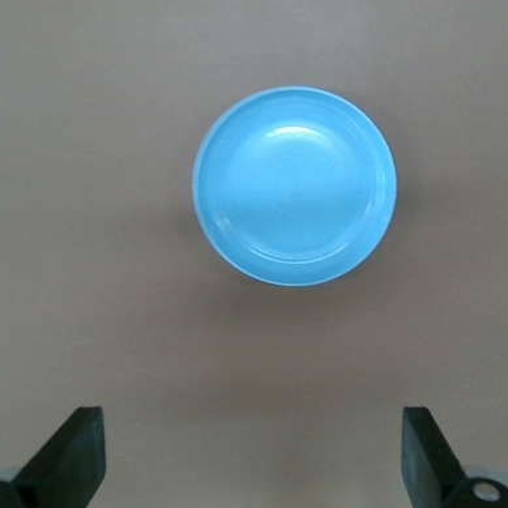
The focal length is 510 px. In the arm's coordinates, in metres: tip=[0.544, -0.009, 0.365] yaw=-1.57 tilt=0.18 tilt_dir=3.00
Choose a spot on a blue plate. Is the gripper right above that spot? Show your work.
Blue plate: pixel (295, 175)
Where the gripper would land: (284, 195)
Error right in the image ≈ 0.012 m
Error up in the image ≈ 0.019 m
Image right, in the arm's axes = (cos(yaw), sin(yaw)) = (cos(-1.57), sin(-1.57)) = (0.001, -1.000)
Image up, in the arm's axes = (-sin(yaw), cos(yaw)) = (1.000, 0.001)
Move = error right × image right + error up × image up = 0.012 × (0.001, -1.000) + 0.019 × (1.000, 0.001) = (0.019, -0.012) m
New position = tip + move = (0.544, -0.009) + (0.019, -0.012) = (0.563, -0.021) m
Length of the move = √(0.019² + (-0.012)²) = 0.022 m
Lined up (within 0.02 m)? 0.022 ≥ 0.02, so no
